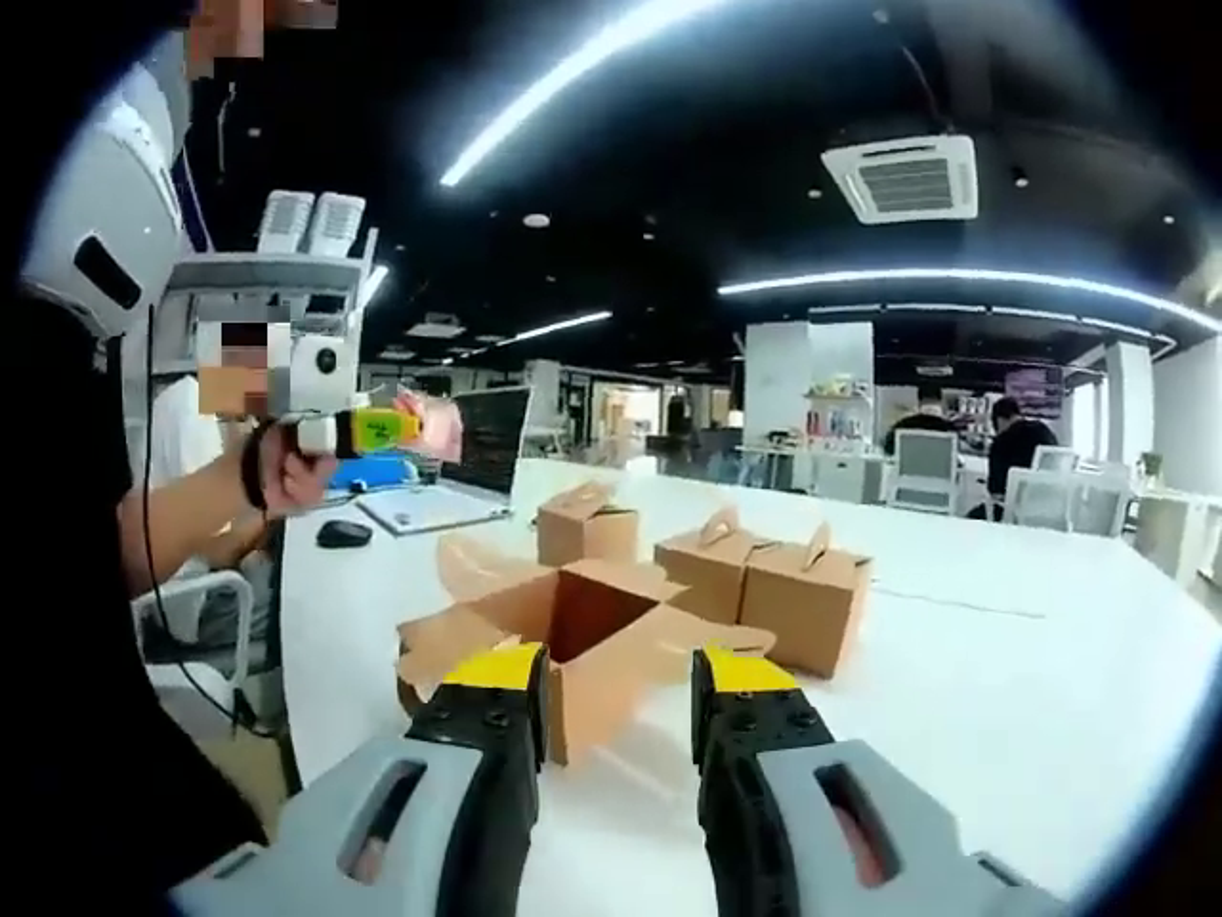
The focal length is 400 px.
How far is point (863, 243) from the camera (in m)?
2.600
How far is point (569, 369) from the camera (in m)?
5.339
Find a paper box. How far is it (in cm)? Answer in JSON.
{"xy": [579, 524], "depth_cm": 46.1}
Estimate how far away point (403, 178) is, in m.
2.185
